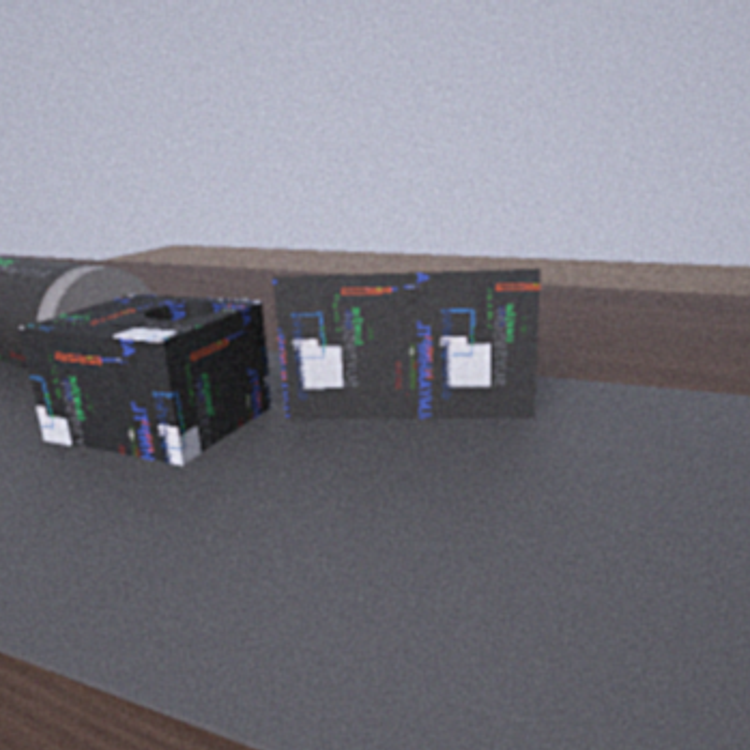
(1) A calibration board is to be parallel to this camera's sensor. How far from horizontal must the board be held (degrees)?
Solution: 72
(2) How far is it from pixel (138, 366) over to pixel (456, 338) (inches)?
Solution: 5.5
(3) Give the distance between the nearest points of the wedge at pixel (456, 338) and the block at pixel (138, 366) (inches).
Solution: 0.4
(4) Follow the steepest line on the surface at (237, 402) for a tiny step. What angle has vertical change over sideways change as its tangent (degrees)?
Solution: 90
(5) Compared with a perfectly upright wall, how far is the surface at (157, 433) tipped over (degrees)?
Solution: 0
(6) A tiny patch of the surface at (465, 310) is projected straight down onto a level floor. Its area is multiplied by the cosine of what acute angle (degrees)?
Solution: 90
